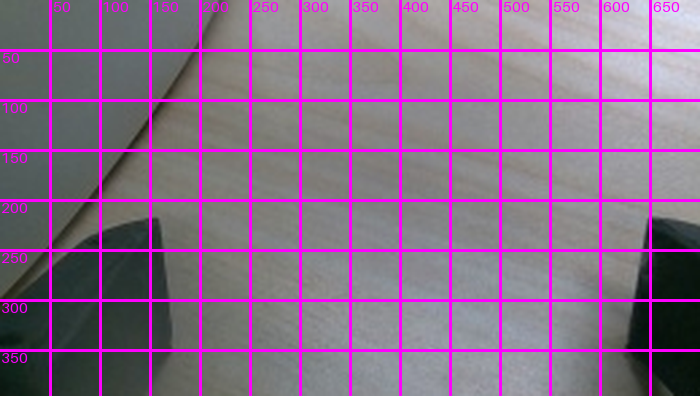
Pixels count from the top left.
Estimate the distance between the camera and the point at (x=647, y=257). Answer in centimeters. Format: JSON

{"estimate_cm": 9.2}

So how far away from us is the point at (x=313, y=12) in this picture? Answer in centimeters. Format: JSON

{"estimate_cm": 16.0}

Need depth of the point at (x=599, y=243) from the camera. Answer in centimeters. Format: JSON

{"estimate_cm": 12.5}

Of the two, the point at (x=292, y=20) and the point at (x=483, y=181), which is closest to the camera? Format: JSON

{"estimate": "point at (x=483, y=181)"}

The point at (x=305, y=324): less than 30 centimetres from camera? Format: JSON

{"estimate": true}

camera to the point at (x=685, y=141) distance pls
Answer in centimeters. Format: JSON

{"estimate_cm": 13.6}

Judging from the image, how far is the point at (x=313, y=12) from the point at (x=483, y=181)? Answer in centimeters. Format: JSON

{"estimate_cm": 6.8}

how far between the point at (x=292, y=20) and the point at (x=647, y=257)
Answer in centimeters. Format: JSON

{"estimate_cm": 10.8}

